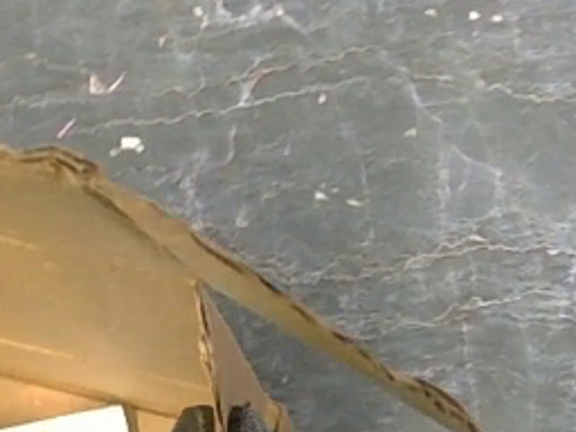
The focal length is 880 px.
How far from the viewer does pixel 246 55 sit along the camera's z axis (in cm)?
29.7

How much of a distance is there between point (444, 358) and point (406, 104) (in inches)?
3.23

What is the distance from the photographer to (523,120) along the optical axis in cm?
28.1

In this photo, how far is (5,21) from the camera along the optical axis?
309mm

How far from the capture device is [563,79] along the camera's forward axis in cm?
28.5

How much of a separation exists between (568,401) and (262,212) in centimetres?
10.6

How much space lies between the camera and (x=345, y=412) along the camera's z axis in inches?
9.99

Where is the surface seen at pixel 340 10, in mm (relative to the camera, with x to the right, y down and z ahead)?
(17, -66, 299)

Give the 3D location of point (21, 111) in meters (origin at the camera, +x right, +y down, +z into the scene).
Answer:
(-0.089, -0.035, 0.296)

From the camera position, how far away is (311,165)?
0.923ft

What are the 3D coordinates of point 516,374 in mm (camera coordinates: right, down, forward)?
(66, 46, 254)

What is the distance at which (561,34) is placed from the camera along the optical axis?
11.43 inches

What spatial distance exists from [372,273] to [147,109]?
92 mm

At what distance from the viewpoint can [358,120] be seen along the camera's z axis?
0.937ft

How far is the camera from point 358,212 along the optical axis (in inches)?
10.82

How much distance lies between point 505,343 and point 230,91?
4.64 inches

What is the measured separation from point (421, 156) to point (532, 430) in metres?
0.09

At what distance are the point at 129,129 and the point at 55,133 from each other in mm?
25
